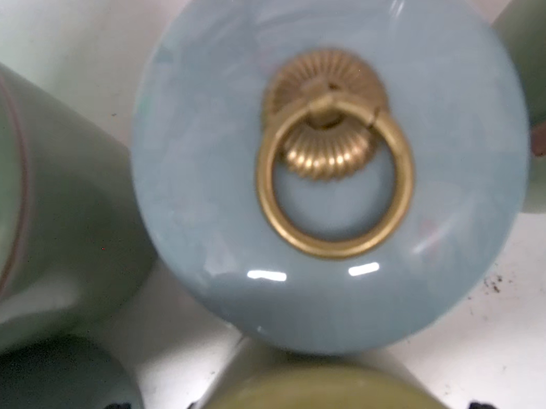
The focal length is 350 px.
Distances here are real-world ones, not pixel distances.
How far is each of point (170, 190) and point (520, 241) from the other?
0.152 m

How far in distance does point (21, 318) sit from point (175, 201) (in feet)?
0.160

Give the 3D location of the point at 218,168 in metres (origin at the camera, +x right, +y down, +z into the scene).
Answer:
(-0.009, -0.006, 0.064)

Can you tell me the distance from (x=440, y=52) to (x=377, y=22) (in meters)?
0.013

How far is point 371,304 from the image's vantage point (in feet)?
0.198

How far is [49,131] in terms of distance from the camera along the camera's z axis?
3.27 inches

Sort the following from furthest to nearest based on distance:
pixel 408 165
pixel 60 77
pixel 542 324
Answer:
pixel 60 77
pixel 542 324
pixel 408 165

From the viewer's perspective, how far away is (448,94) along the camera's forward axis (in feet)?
0.204

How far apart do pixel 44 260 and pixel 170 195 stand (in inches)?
1.42

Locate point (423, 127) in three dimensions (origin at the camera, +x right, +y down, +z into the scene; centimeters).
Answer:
(2.7, -1.2, 6.0)

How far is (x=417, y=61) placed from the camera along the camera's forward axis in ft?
0.206

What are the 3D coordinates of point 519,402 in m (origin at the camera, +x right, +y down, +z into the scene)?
(0.105, 0.078, 0.138)

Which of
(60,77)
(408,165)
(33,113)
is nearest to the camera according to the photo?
(408,165)

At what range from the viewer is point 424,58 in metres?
0.063

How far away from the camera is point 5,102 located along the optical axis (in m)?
0.075

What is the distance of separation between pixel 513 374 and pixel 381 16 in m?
0.149

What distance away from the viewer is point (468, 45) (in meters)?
0.065

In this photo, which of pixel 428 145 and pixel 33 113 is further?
pixel 33 113

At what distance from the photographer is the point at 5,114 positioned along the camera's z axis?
0.243 ft

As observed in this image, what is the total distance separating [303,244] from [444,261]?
1.03 inches

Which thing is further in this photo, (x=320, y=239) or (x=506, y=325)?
(x=506, y=325)

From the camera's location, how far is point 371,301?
0.060 m

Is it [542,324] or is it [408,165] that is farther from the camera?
[542,324]
